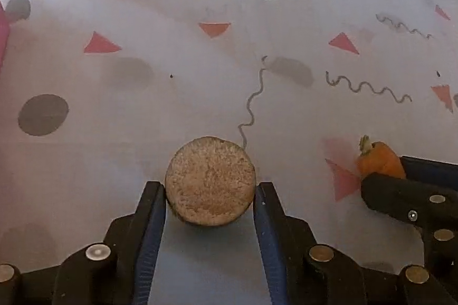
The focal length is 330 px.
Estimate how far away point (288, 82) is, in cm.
20.0
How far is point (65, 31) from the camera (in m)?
0.214
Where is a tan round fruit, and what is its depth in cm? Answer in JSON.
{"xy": [209, 181], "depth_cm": 11.9}
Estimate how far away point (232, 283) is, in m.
0.118
